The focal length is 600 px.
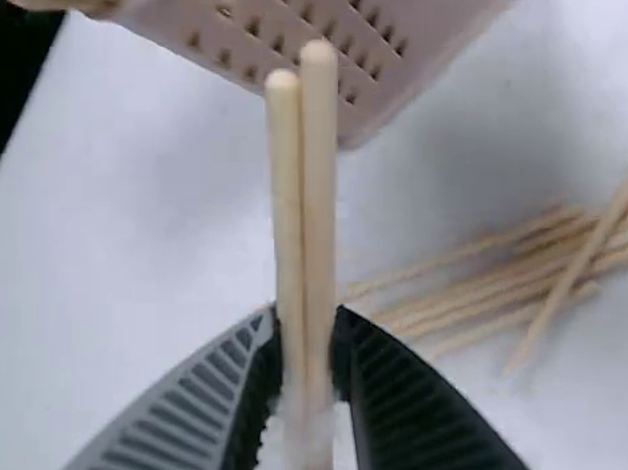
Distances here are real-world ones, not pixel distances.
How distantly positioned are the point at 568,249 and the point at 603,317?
0.107 feet

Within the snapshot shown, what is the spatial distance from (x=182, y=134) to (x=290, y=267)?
297mm

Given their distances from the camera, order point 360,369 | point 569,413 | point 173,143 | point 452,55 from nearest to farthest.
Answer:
point 360,369 → point 569,413 → point 452,55 → point 173,143

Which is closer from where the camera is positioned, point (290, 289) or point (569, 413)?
point (290, 289)

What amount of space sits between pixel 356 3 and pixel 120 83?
0.246m

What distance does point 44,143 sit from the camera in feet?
1.553

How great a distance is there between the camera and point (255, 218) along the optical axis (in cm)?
36.1

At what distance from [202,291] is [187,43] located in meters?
0.187

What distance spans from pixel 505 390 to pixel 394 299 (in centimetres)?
6.8

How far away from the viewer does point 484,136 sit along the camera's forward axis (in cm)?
29.8

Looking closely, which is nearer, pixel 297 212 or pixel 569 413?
pixel 297 212

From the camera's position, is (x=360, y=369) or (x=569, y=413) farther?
(x=569, y=413)

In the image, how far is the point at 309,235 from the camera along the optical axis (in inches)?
4.74

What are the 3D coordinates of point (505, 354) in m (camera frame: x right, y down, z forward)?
(0.089, 0.055, 0.279)

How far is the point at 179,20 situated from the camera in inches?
8.23

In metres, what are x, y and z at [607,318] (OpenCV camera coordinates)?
(0.127, 0.036, 0.260)

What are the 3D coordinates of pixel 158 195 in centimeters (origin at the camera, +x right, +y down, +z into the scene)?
(-10.4, -2.6, 40.4)

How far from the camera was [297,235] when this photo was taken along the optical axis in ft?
0.396

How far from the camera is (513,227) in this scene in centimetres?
28.5

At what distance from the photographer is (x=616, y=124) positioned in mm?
268

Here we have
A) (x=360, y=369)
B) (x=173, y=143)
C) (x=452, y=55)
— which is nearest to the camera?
(x=360, y=369)

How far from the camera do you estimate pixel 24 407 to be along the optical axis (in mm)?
439

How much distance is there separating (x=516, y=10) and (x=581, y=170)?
89 millimetres
